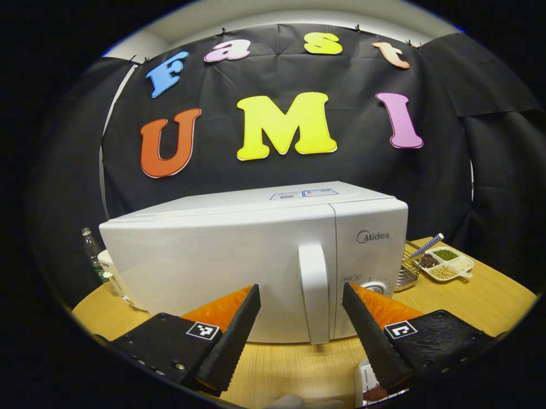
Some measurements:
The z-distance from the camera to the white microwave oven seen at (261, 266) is 0.155 metres.
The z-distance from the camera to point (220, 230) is 0.152 metres.
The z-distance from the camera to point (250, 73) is 0.561 metres.
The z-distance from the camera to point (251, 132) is 0.598 metres.
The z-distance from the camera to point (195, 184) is 0.626 metres.
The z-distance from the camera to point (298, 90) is 0.565 metres.
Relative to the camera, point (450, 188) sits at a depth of 0.485 metres.
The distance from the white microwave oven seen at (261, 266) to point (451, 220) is 0.851 metres.
